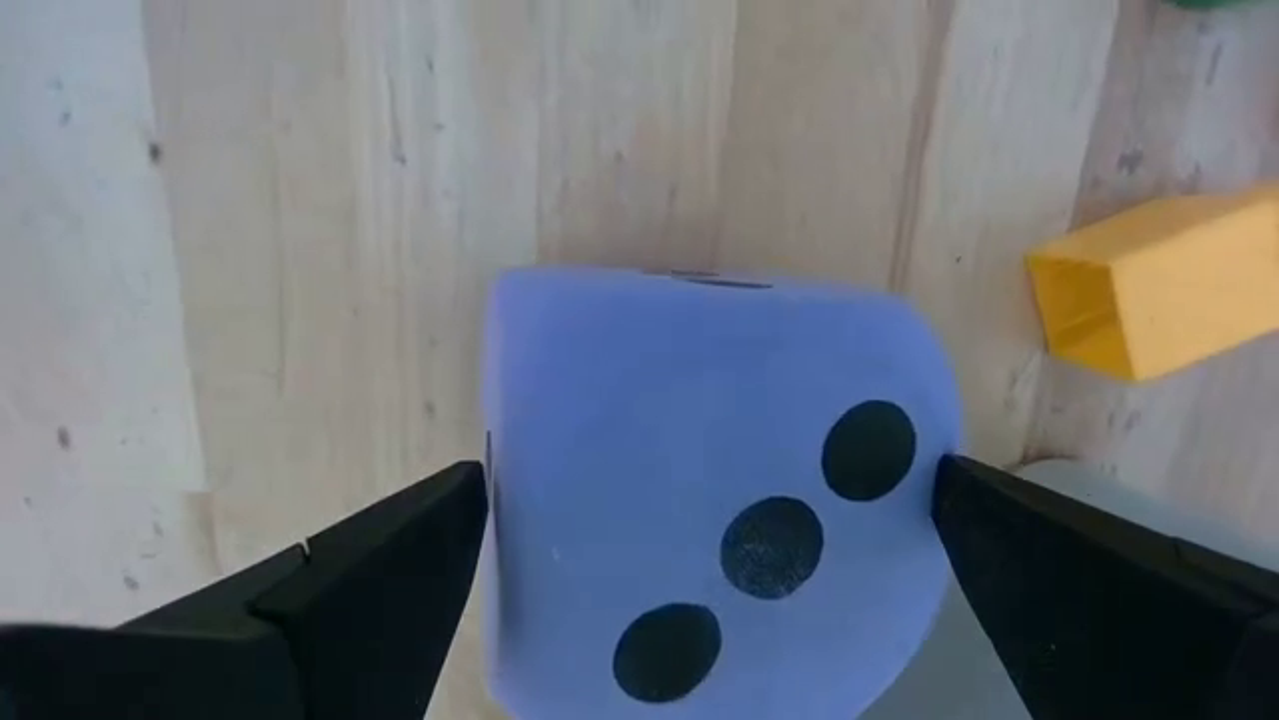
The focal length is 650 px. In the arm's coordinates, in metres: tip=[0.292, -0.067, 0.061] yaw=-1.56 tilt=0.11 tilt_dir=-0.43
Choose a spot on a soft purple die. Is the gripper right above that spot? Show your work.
Soft purple die: pixel (722, 411)
Where the gripper would land: (704, 479)
Gap right in the picture ≈ 0.001 m
Gap up in the picture ≈ 0.015 m
Picture right, in the arm's axes = (cos(yaw), sin(yaw)) = (cos(-1.56), sin(-1.56)) = (0.011, -1.000)
Picture up, in the arm's axes = (-sin(yaw), cos(yaw)) = (1.000, 0.011)
Move = gap right * picture right + gap up * picture up = 0.001 * (0.011, -1.000) + 0.015 * (1.000, 0.011) = (0.015, -0.001) m
New position = tip + move = (0.292, -0.067) + (0.015, -0.001) = (0.307, -0.068) m
Distance to move = sqrt(0.015^2 + (-0.001)^2) = 0.015 m
Lined up (within 0.02 m)? 0.015 < 0.02, so yes
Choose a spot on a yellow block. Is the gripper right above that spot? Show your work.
Yellow block: pixel (1156, 281)
Where the gripper would land: (704, 479)
Gap right in the picture ≈ 0.104 m
Gap up in the picture ≈ 0.029 m
Picture right, in the arm's axes = (cos(yaw), sin(yaw)) = (cos(-1.56), sin(-1.56)) = (0.011, -1.000)
Picture up, in the arm's axes = (-sin(yaw), cos(yaw)) = (1.000, 0.011)
Move = gap right * picture right + gap up * picture up = 0.104 * (0.011, -1.000) + 0.029 * (1.000, 0.011) = (0.030, -0.104) m
New position = tip + move = (0.292, -0.067) + (0.030, -0.104) = (0.322, -0.171) m
Distance to move = sqrt(0.030^2 + (-0.104)^2) = 0.108 m
Lined up (within 0.02 m)? 0.108 >= 0.02, so no
